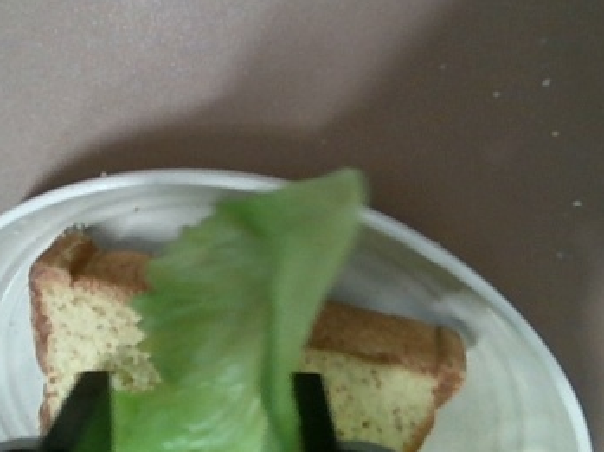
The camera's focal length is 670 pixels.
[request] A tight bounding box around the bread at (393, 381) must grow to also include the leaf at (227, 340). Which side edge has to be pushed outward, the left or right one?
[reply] left
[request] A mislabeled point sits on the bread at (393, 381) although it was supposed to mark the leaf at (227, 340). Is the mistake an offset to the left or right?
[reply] right
